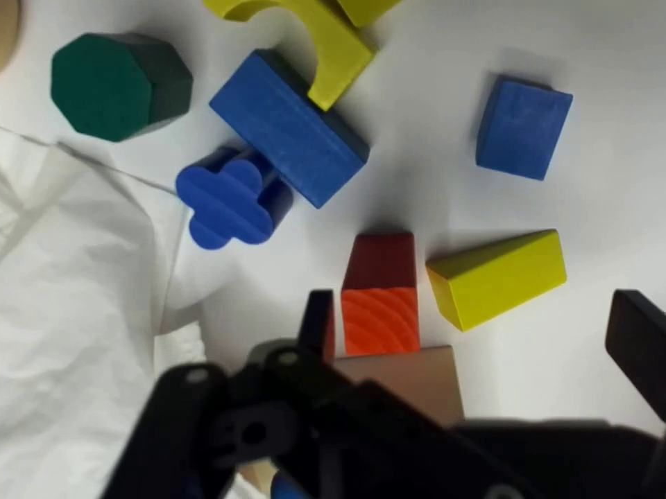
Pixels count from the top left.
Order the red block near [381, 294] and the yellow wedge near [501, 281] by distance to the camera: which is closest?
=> the red block
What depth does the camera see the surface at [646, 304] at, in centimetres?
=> 13.5 centimetres
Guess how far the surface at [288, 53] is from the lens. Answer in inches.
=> 8.3 inches
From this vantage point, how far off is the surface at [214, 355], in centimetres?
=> 28.1 centimetres
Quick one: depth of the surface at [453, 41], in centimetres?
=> 20.5 centimetres
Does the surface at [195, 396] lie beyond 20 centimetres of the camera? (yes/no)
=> no
